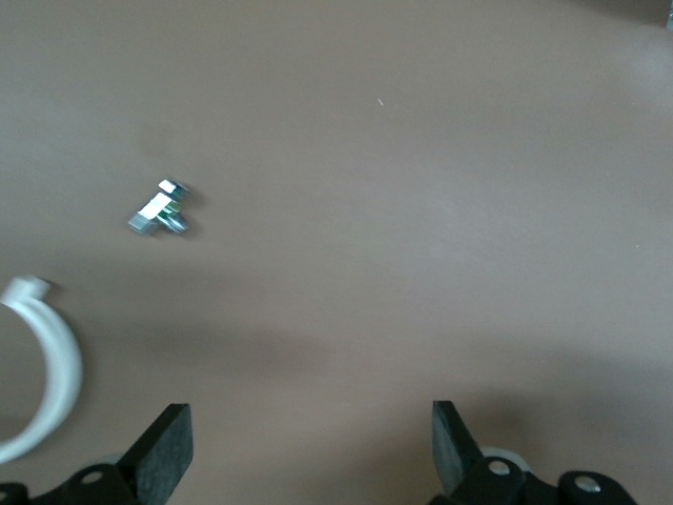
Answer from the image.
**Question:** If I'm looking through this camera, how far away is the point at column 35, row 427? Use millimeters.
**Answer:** 367 millimeters

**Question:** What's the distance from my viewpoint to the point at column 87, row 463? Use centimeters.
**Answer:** 38.5 centimeters

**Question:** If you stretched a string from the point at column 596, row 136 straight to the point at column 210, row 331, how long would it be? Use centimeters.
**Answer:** 45.0 centimeters

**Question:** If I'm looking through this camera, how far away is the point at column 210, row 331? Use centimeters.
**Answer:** 39.4 centimeters

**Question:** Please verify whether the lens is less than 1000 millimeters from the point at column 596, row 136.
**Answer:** Yep

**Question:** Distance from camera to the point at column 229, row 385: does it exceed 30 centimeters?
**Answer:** Yep

